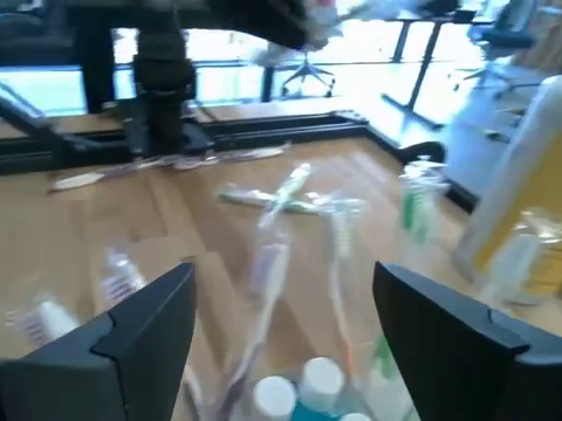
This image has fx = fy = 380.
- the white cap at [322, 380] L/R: Right.
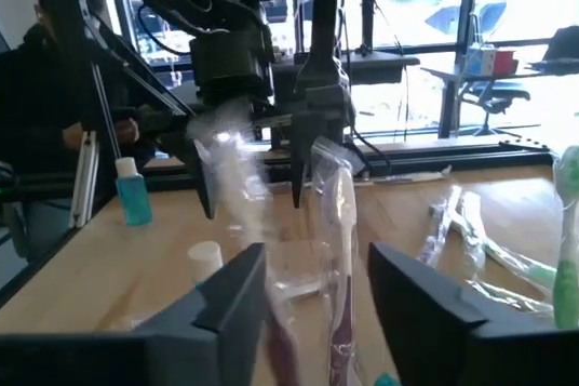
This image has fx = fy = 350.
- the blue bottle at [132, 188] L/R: Left.
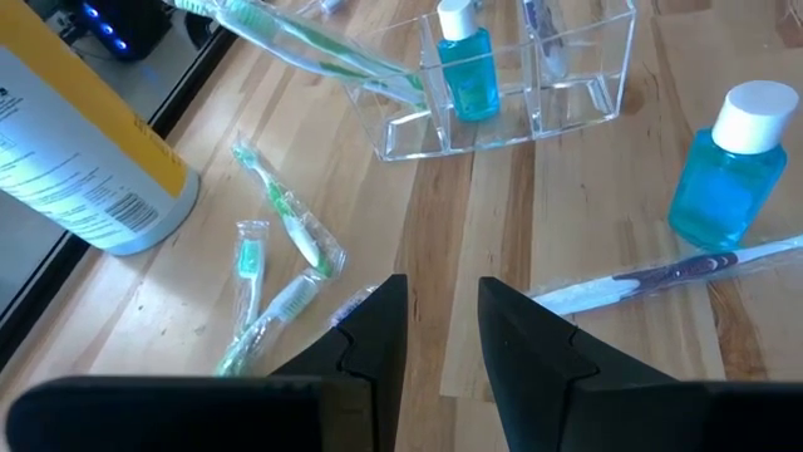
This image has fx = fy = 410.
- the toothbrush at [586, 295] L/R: Right.
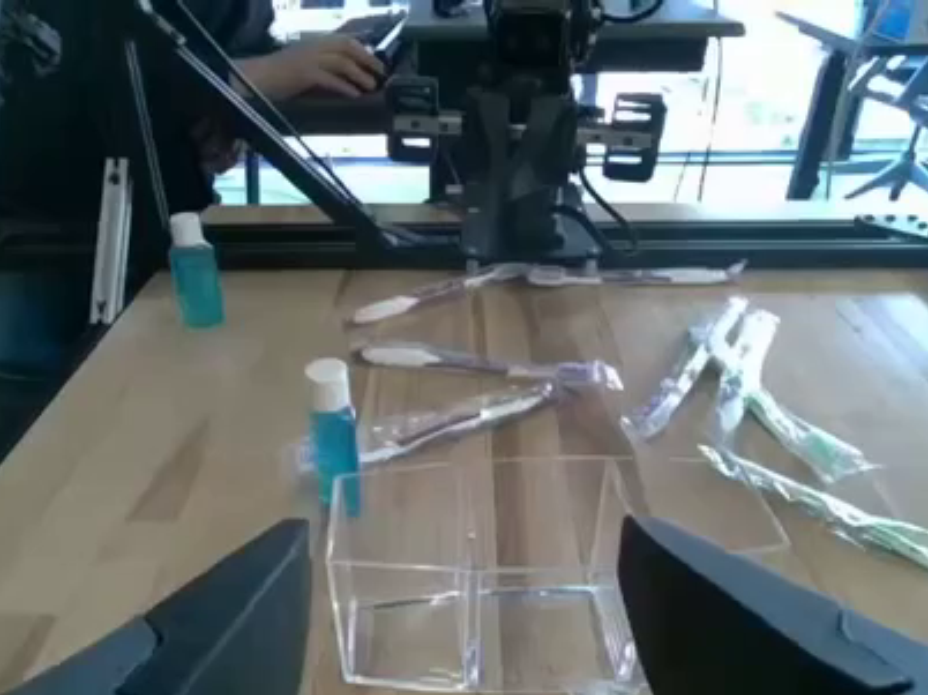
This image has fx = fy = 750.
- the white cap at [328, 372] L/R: Left.
